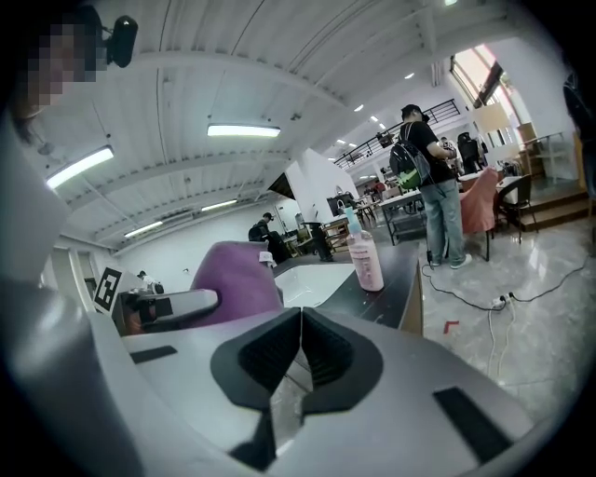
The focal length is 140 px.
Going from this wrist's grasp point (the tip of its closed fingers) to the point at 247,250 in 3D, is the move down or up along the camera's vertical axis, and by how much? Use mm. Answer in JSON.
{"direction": "up", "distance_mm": 37}

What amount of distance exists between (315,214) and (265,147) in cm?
226.6

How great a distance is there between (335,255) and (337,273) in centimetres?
13.9

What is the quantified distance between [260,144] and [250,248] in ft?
11.282

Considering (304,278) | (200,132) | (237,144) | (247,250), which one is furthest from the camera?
(237,144)

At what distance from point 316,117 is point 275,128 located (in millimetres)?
1145

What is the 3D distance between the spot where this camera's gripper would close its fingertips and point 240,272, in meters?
0.105

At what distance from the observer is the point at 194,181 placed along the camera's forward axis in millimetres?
2849

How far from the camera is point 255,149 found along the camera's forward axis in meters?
2.855

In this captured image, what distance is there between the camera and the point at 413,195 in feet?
5.835

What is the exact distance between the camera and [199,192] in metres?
3.489

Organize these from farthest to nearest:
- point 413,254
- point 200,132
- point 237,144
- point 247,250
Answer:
point 237,144 → point 200,132 → point 413,254 → point 247,250

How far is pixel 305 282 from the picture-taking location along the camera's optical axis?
29.16 inches

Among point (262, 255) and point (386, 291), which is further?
point (386, 291)

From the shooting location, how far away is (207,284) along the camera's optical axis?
0.516 feet

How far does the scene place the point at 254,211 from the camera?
5202 mm

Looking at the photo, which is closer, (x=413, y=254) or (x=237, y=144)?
(x=413, y=254)

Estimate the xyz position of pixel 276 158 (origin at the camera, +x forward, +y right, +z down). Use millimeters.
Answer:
(3308, -653, -2089)

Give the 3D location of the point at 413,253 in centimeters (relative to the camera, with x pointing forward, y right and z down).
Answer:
(37.2, 35.0, 4.4)

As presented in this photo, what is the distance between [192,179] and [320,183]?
3277 mm

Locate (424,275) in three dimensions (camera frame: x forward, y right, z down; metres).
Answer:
(1.229, 1.347, 0.391)

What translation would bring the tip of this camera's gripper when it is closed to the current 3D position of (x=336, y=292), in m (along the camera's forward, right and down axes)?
(0.265, 0.105, 0.093)

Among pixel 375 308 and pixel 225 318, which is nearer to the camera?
pixel 225 318

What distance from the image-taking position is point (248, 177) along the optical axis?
155.37 inches

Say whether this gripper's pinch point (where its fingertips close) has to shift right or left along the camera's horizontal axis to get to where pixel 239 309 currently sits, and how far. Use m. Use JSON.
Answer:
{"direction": "left", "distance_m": 0.067}

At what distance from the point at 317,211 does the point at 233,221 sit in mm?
3019

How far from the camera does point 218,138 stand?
197.9cm
